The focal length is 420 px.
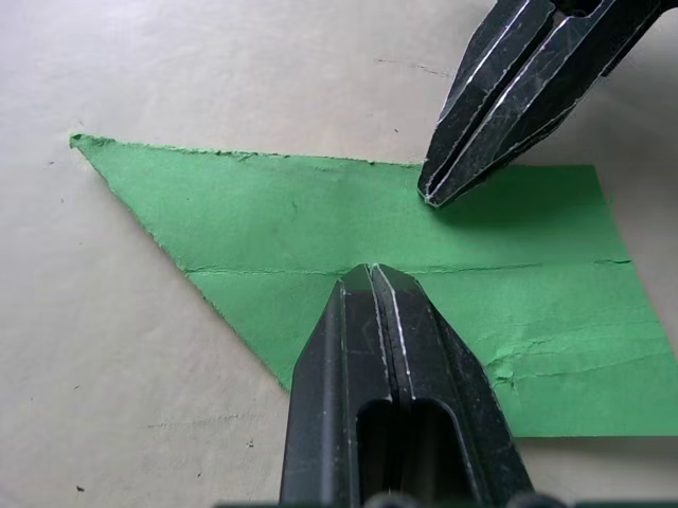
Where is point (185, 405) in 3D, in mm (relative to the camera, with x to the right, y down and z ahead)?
(-33, 33, 88)

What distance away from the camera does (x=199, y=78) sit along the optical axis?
12.3 centimetres

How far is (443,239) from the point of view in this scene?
10.9cm

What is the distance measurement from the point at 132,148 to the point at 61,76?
35 mm

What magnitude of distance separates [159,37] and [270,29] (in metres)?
0.035

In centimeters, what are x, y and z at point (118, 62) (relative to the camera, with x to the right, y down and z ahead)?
(-6.6, -5.6, 12.3)

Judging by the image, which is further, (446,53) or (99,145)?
(446,53)

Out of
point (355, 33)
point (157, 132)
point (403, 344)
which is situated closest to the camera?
point (403, 344)

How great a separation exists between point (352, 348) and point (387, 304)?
1.4 centimetres

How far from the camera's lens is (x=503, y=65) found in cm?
9.9

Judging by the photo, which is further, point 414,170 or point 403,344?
point 414,170

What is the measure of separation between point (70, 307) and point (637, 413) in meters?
0.129

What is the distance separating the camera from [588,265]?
0.109 m

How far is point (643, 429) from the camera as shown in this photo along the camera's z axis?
0.299ft

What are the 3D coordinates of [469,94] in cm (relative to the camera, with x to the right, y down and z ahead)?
(3.2, -3.9, 10.2)

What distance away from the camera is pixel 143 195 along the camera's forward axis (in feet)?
0.339

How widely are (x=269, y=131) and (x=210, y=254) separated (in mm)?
40

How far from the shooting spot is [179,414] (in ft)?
0.288

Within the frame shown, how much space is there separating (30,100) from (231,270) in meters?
0.078

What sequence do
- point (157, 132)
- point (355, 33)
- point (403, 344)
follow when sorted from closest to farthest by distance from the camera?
1. point (403, 344)
2. point (157, 132)
3. point (355, 33)

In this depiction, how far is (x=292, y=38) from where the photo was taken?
0.136m

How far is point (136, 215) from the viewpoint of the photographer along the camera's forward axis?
10.2 cm

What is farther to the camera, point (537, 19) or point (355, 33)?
point (355, 33)
